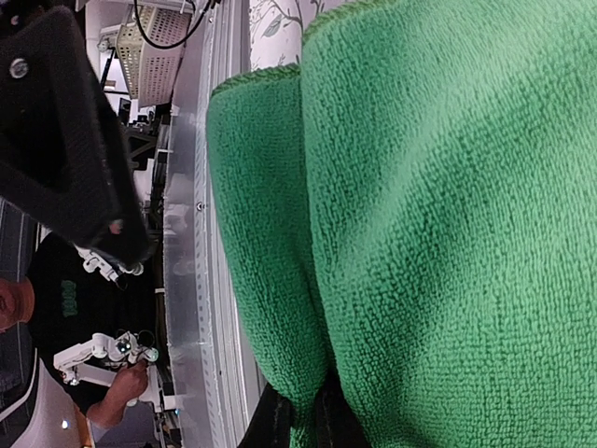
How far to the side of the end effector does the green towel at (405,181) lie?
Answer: right: 2.0 centimetres
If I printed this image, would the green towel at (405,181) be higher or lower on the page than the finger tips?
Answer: higher
